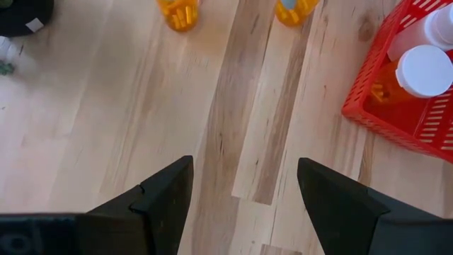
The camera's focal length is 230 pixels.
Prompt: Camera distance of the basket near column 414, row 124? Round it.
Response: 10 inches.

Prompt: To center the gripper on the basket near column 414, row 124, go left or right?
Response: Right.

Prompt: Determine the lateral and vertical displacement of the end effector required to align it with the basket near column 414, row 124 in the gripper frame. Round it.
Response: Right: 8 inches, down: 1 inch.

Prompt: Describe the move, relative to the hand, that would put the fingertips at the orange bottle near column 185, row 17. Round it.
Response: Left: 2 inches, up: 3 inches, forward: 7 inches.

